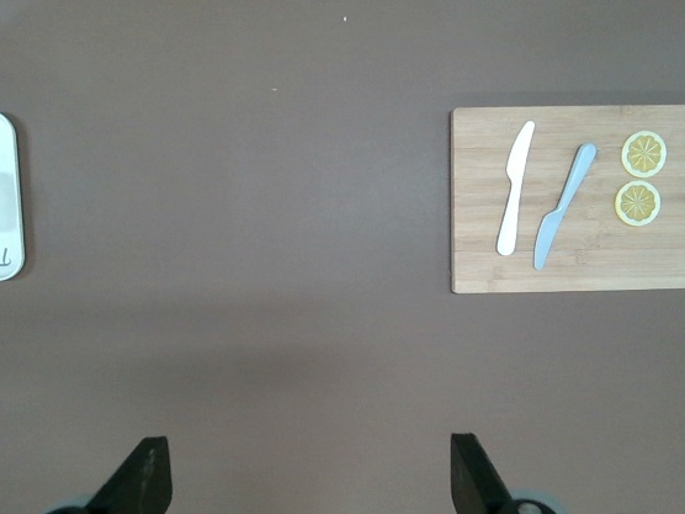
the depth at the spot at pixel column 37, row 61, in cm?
61.4 cm

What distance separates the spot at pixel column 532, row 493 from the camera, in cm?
65.1 cm

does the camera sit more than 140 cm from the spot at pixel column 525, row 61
nope

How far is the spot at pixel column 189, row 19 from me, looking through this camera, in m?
0.614 m

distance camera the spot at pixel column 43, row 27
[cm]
61.2 cm

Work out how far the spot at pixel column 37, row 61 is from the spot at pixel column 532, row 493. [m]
0.879 m

